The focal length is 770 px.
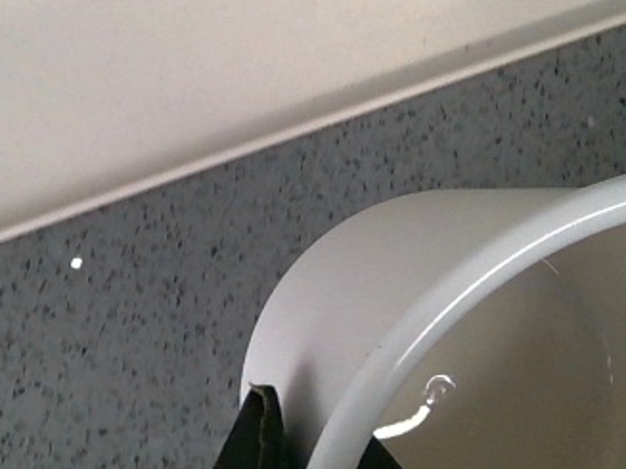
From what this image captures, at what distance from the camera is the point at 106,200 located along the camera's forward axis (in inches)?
8.35

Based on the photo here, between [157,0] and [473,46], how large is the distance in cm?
9.9

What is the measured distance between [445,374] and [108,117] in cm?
12.2

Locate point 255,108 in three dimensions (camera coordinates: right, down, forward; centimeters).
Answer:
(-1.8, -3.8, 23.2)

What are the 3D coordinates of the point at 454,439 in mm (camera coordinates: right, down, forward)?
(32, 47, 180)

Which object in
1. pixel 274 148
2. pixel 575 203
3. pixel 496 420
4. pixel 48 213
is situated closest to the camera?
pixel 575 203

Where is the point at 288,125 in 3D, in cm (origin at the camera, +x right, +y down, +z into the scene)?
(-0.8, -3.3, 23.3)

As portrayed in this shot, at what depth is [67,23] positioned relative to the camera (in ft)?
0.745

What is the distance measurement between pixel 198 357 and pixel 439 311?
160 millimetres

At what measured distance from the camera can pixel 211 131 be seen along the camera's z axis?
0.229 meters

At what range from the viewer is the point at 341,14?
0.240 meters

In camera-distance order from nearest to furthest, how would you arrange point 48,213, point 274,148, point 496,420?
point 496,420, point 48,213, point 274,148

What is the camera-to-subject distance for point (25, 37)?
0.737ft

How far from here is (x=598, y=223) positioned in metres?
0.076

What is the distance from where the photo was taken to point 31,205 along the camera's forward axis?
218mm

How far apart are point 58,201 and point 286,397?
14.3 centimetres

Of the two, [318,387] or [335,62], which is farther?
[335,62]

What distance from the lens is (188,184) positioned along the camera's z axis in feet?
0.751

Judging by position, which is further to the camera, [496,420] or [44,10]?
[44,10]

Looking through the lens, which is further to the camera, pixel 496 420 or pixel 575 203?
pixel 496 420

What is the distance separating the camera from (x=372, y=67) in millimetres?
239

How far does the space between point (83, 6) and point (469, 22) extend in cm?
12.0

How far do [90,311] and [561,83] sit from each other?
163mm
